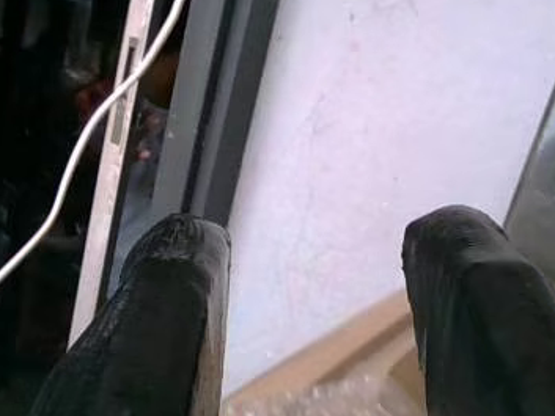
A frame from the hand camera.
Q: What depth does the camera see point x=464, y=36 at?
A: about 64.5 cm
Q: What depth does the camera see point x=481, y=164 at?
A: about 62.7 cm
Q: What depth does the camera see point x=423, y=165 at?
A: about 66.1 cm
